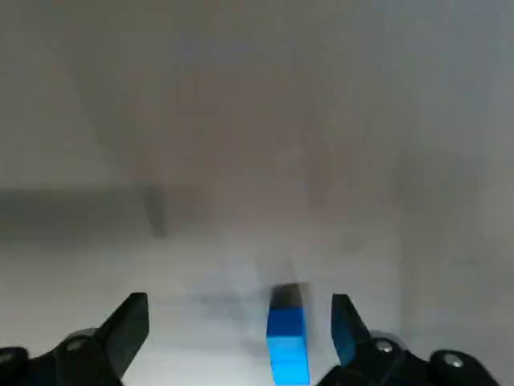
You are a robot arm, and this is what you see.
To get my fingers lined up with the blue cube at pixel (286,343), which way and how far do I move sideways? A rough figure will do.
right: 2 cm
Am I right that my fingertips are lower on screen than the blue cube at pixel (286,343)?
no
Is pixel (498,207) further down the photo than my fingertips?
no
